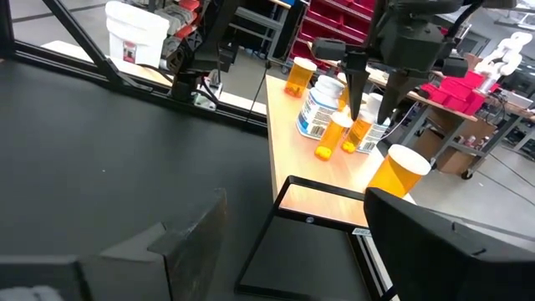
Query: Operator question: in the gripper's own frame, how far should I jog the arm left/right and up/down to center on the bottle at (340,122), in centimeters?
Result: right 7.6, down 2.7
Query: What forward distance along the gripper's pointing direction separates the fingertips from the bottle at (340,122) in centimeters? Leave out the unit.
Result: 22.6
